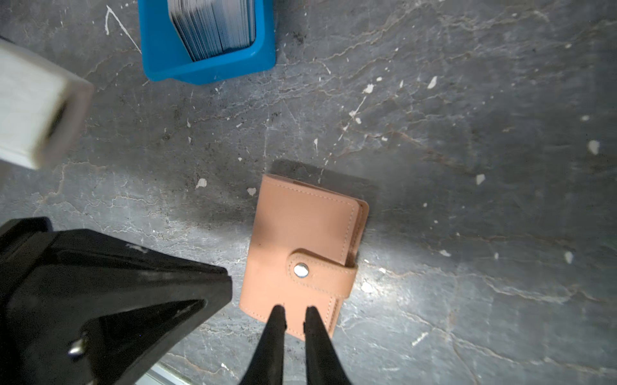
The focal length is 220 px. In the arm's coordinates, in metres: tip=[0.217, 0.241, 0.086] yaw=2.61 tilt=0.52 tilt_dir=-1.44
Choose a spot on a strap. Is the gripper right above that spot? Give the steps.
Strap: at (331, 278)
Where the gripper would land: (320, 267)
Offset right in the image ≈ 0.007 m
Offset up in the image ≈ -0.006 m
Image right, in the arm's axes = (cos(yaw), sin(yaw)) = (cos(2.61), sin(2.61)) = (-0.862, 0.507)
Image up, in the arm's axes = (-sin(yaw), cos(yaw)) = (-0.507, -0.862)
Move = offset right * image right + offset up * image up = 0.007 * (-0.862, 0.507) + (-0.006) * (-0.507, -0.862) = (-0.003, 0.009) m
Target = tip + move = (0.217, 0.241) + (-0.003, 0.009) = (0.214, 0.250) m
Length of the move = sqrt((-0.003)^2 + 0.009^2) = 0.009 m
Lined up (within 0.02 m)? 0.009 < 0.02, so yes
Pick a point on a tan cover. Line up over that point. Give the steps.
Tan cover: at (309, 221)
Where the gripper would land: (320, 267)
Offset right in the image ≈ -0.008 m
Offset up in the image ≈ 0.029 m
Image right, in the arm's axes = (cos(yaw), sin(yaw)) = (cos(2.61), sin(2.61)) = (-0.862, 0.507)
Image up, in the arm's axes = (-sin(yaw), cos(yaw)) = (-0.507, -0.862)
Move = offset right * image right + offset up * image up = -0.008 * (-0.862, 0.507) + 0.029 * (-0.507, -0.862) = (-0.008, -0.029) m
Target = tip + move = (0.217, 0.241) + (-0.008, -0.029) = (0.209, 0.212) m
Length of the move = sqrt((-0.008)^2 + (-0.029)^2) = 0.030 m
Lined up before the move (within 0.02 m)? 0.030 >= 0.02, so no
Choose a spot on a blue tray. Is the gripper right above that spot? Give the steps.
Blue tray: at (168, 62)
Where the gripper would land: (320, 267)
Offset right in the image ≈ -0.114 m
Offset up in the image ≈ 0.139 m
Image right, in the arm's axes = (cos(yaw), sin(yaw)) = (cos(2.61), sin(2.61)) = (-0.862, 0.507)
Image up, in the arm's axes = (-sin(yaw), cos(yaw)) = (-0.507, -0.862)
Move = offset right * image right + offset up * image up = -0.114 * (-0.862, 0.507) + 0.139 * (-0.507, -0.862) = (0.028, -0.178) m
Target = tip + move = (0.217, 0.241) + (0.028, -0.178) = (0.245, 0.063) m
Length of the move = sqrt(0.028^2 + (-0.178)^2) = 0.180 m
Lined up (within 0.02 m)? 0.180 >= 0.02, so no
